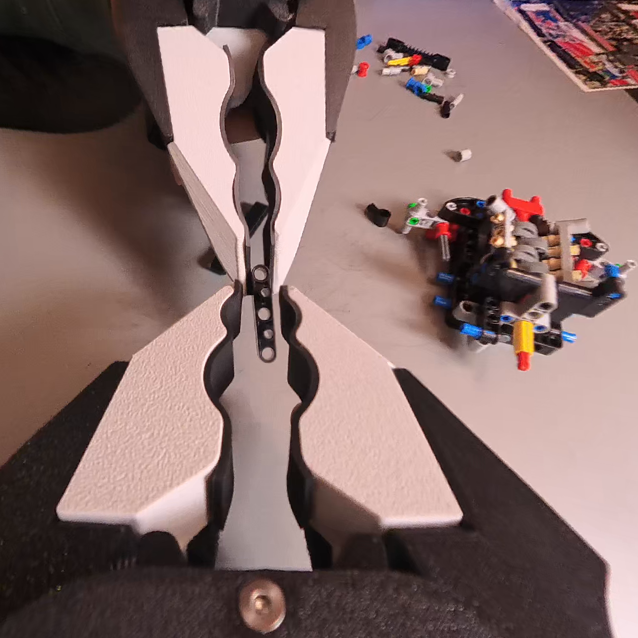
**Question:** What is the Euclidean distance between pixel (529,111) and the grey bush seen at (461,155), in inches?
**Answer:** 4.1

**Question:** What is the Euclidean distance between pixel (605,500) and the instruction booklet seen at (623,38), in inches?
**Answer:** 18.6

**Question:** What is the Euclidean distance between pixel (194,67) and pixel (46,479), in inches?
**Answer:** 5.8

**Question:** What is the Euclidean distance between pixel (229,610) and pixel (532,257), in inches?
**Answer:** 8.5

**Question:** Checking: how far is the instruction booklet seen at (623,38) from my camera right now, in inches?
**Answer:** 17.7

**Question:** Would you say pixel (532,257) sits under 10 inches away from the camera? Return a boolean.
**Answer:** True

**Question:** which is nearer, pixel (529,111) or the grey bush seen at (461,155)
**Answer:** grey bush seen at (461,155)

